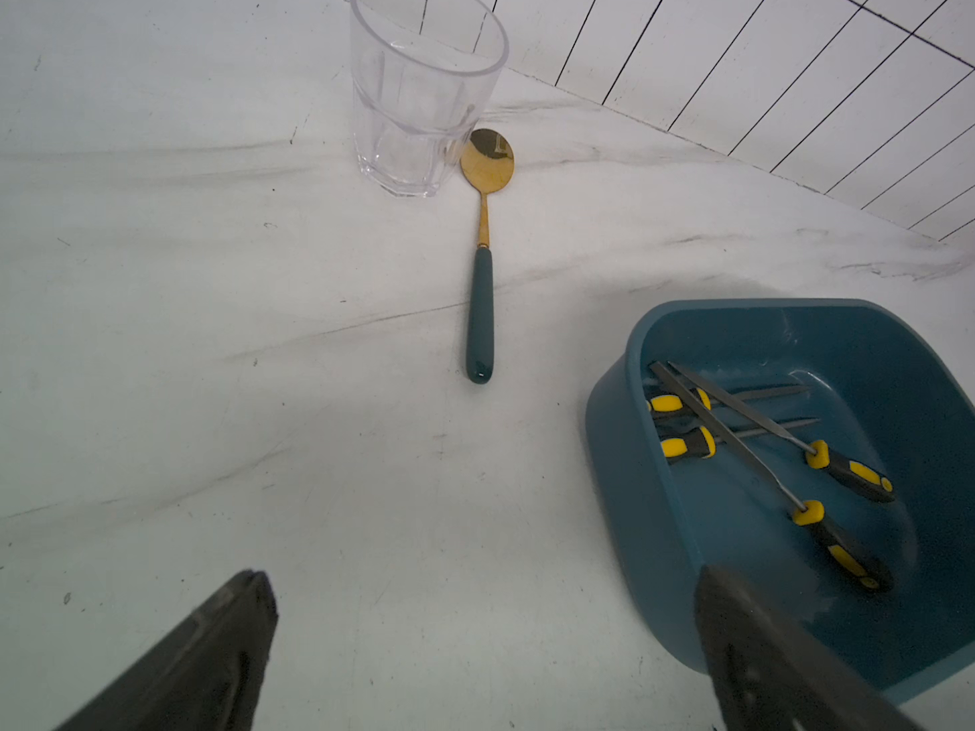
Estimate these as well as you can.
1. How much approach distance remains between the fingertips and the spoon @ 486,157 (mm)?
262 millimeters.
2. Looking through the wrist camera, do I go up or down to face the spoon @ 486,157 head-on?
Up.
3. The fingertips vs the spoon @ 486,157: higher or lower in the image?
Lower.
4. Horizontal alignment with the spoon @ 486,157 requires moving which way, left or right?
Right.
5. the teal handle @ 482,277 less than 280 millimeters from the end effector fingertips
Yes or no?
Yes.
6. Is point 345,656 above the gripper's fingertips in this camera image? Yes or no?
No.
